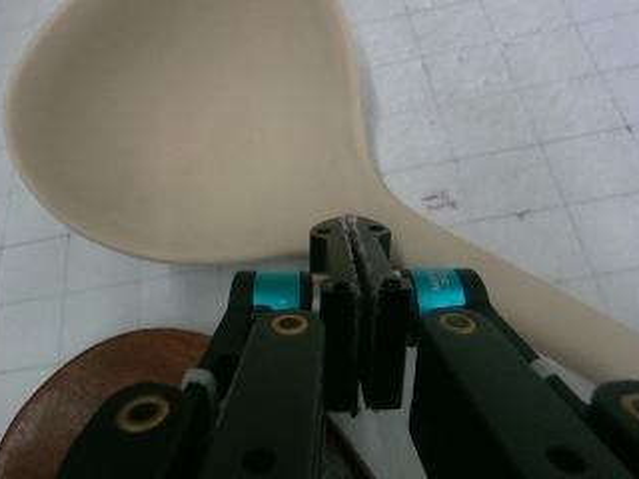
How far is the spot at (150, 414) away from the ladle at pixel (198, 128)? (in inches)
It's about 3.9 inches.
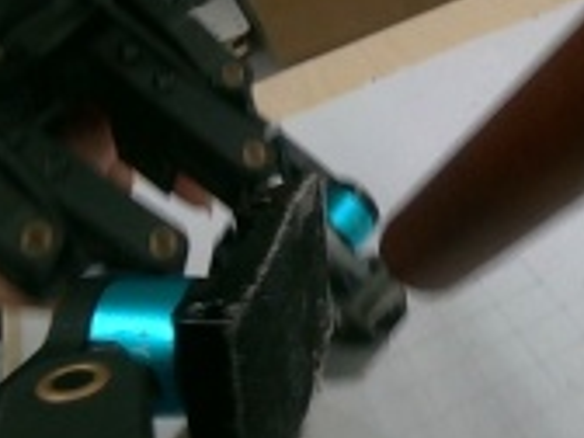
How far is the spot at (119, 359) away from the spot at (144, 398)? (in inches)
It's about 0.2 inches.
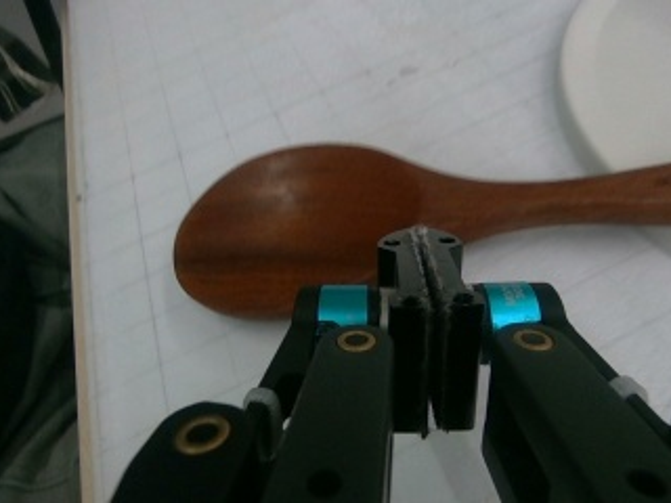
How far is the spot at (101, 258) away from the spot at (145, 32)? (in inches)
It's about 6.6 inches.
